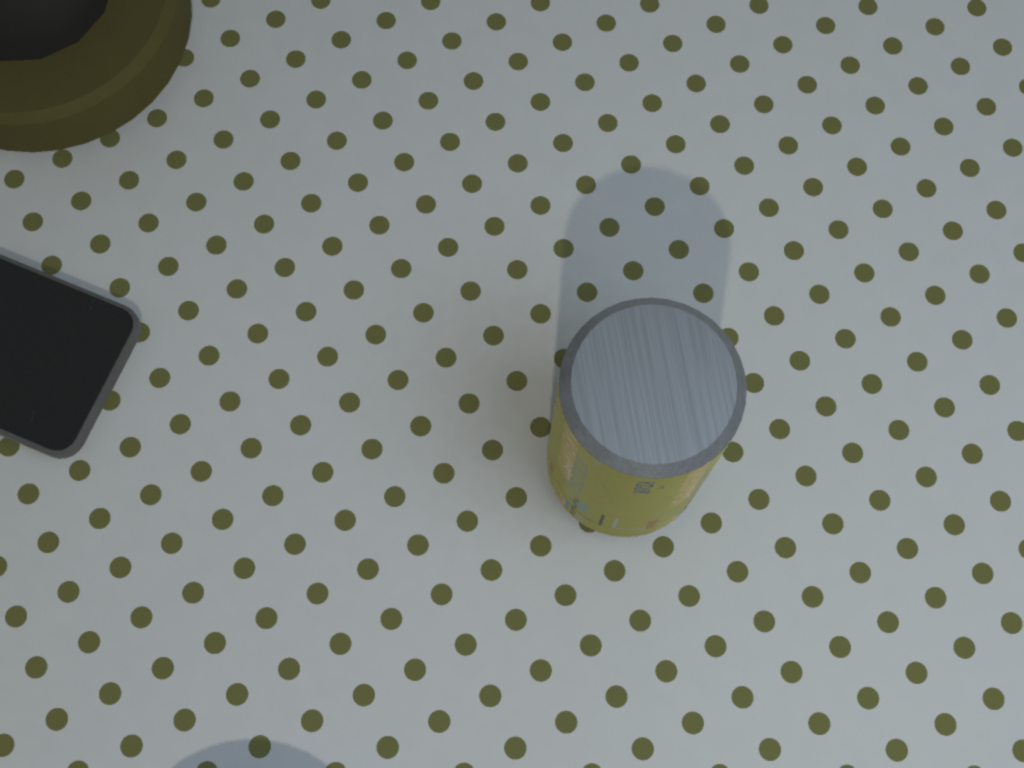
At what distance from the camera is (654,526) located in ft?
1.933

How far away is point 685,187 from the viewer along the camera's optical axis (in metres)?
0.653

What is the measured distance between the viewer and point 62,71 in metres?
0.627

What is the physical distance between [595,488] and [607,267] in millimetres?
141

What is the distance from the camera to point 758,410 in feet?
2.048

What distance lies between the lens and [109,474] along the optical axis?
612 mm

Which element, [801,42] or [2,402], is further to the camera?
[801,42]

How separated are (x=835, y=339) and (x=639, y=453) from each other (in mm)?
178

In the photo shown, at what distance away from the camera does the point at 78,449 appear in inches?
24.08

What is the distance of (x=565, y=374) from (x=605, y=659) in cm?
15.0

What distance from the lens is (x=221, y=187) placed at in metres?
0.650

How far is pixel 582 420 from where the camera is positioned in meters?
0.496

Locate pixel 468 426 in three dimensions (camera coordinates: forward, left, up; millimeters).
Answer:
(621, 19, -18)

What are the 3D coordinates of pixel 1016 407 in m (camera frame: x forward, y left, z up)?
(0.626, -0.220, -0.010)

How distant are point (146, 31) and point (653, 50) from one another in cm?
23.1

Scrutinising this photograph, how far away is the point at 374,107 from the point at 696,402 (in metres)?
0.247

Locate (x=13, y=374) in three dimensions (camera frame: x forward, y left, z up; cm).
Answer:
(61.6, 21.4, 0.4)

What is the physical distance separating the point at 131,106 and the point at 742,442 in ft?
1.019

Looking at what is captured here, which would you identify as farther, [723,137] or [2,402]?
[723,137]

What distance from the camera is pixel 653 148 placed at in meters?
0.659
